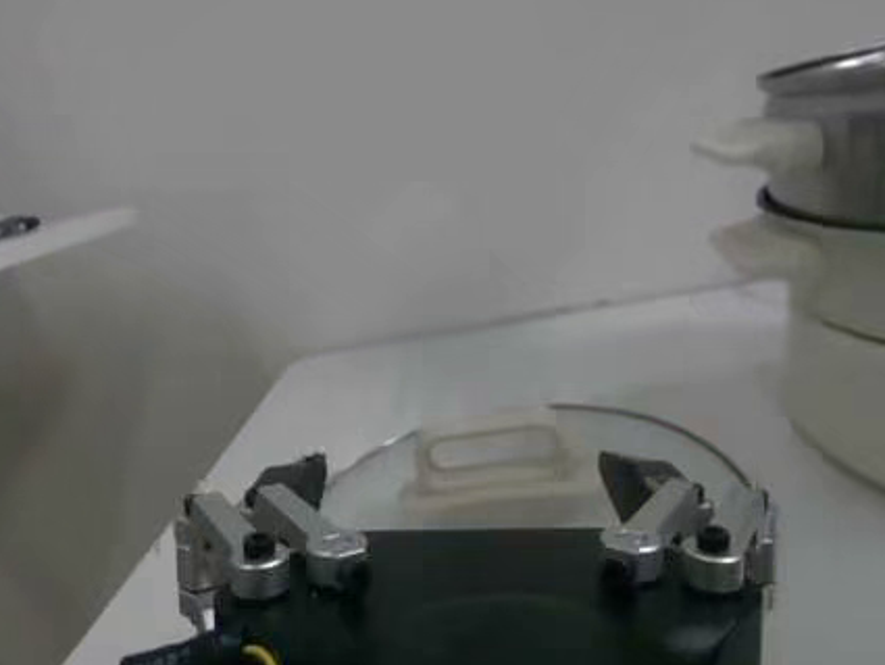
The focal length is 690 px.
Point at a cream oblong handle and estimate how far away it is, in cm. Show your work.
Location: (771, 144)
Opposite edges: (692, 146), (823, 146)
Span in the image = 823 − 692 = 131 px
Actual span ≈ 6.8 cm
Distance from the camera = focal length × actual span / span in the image = 690 × 6.8 / 131 = 35.8 cm
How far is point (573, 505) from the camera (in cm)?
40.4
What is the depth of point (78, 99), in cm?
74.5
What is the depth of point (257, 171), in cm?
74.4
